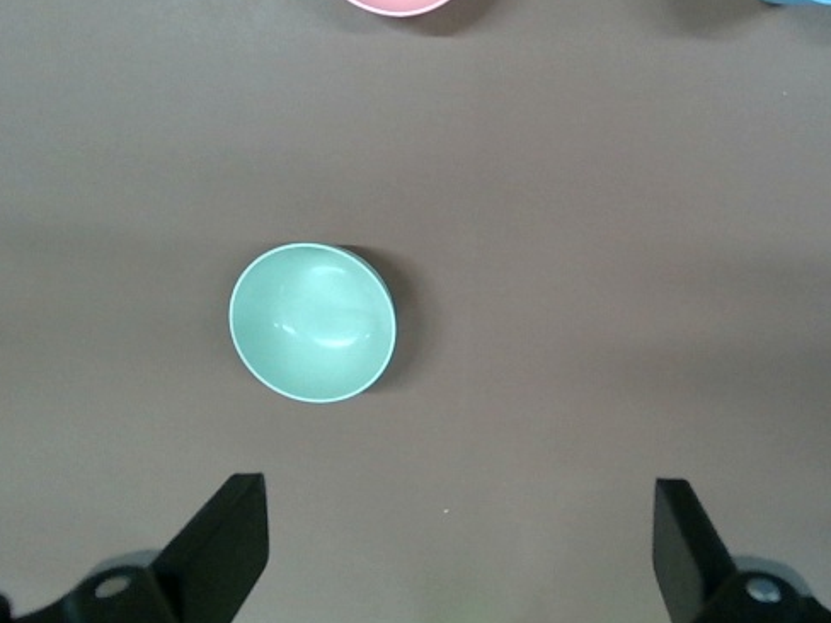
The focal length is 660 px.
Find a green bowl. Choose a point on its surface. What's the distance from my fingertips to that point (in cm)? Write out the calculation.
Where the fingertips would meet: at (466, 492), depth ≈ 16.4 cm
Green bowl: at (310, 308), depth ≈ 57.3 cm
Ahead = object depth - fingertip depth = 57.3 - 16.4 = 40.9 cm
Right of the fingertips ≈ -16.3 cm
Down from the fingertips ≈ -1.1 cm
Straight-line distance = √(ahead² + right² + down²) = √(40.9² + (-16.3)² + (-1.1)²) = 44.0 cm
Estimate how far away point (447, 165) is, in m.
0.544
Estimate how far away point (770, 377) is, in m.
0.574
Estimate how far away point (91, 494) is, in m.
0.630
